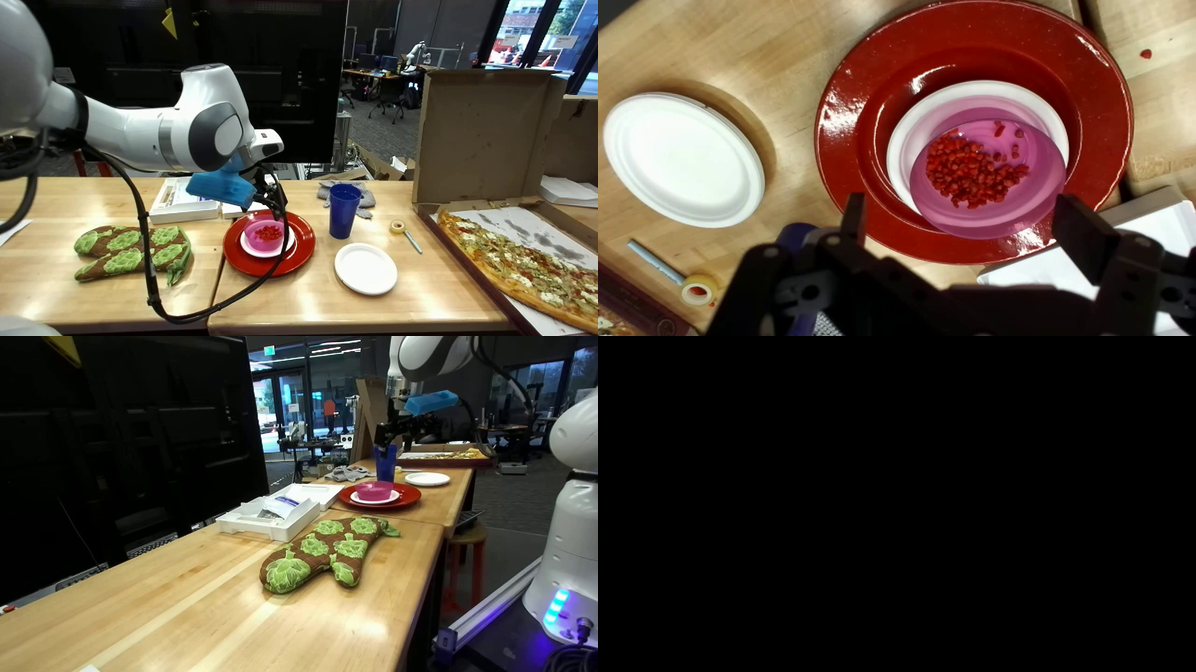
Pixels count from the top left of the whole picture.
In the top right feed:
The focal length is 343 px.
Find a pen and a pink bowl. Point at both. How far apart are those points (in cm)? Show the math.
Pen: at (656, 261), depth: about 44.8 cm
Pink bowl: at (1009, 219), depth: about 31.0 cm
Gap across the image: about 42.2 cm
Depth gap = 44.8 - 31.0 = 13.8 cm
Straight-line distance = sqrt(gap across the image^2 + depth gap^2) = sqrt(42.2^2 + 13.8^2) = 44.4 cm
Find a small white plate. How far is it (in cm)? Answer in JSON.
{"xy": [981, 87], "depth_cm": 25.9}
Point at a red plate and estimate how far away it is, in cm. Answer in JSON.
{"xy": [878, 61], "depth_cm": 25.7}
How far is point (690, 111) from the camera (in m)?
0.30
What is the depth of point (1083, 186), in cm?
29.7
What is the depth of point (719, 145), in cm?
32.7
